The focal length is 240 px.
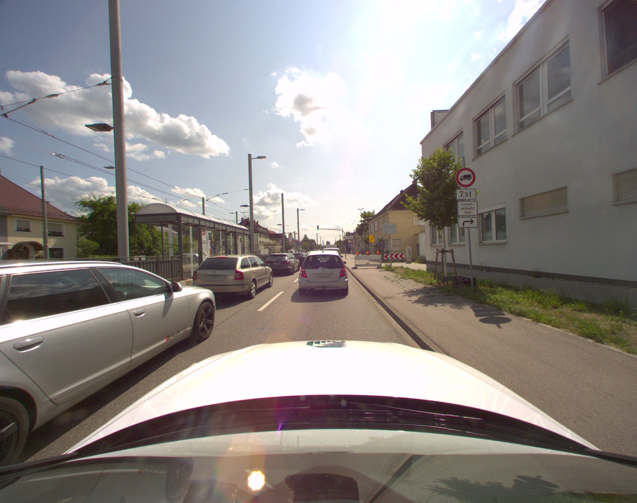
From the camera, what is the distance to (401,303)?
20.0 ft

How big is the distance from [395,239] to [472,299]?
78.2 ft

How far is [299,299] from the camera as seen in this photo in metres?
7.77

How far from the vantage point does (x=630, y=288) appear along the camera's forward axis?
623cm

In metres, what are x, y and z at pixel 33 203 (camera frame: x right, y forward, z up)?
(-32.78, 28.06, 5.50)

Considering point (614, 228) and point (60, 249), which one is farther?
point (60, 249)

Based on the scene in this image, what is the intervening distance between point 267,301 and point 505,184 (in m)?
11.6

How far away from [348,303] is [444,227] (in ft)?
17.5

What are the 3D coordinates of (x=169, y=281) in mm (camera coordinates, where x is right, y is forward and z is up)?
(-2046, 3334, -412)

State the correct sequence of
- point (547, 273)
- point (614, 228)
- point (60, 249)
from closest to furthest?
point (614, 228) → point (547, 273) → point (60, 249)

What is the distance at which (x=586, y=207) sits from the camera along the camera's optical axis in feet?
24.4

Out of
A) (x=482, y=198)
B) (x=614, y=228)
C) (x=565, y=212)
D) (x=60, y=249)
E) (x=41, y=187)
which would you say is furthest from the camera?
(x=60, y=249)

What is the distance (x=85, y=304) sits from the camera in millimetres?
2572

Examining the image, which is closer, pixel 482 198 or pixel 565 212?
pixel 565 212

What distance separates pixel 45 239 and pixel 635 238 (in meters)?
40.0

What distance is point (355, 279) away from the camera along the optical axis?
13.0 metres

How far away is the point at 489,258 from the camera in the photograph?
12.1m

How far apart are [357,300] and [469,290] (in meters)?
3.11

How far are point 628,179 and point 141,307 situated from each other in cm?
1164

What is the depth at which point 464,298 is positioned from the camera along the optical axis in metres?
6.31

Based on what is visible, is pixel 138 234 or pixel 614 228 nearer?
pixel 614 228

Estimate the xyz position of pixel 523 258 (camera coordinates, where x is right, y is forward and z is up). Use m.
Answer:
(8.71, 9.95, -0.30)

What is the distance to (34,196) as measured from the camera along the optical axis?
2892 centimetres
